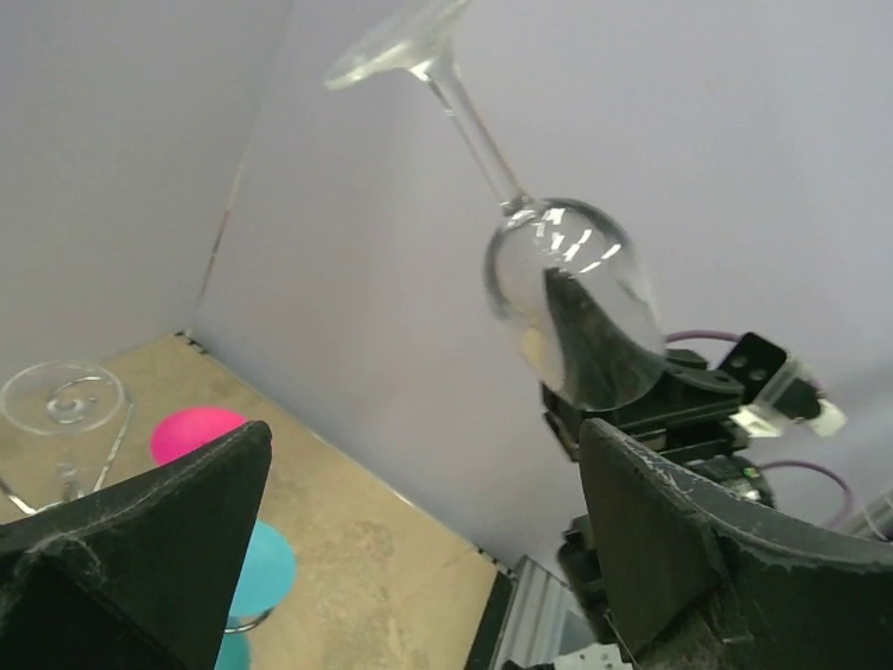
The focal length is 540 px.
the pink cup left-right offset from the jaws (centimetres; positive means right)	-19.5
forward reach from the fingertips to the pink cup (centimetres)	14.4
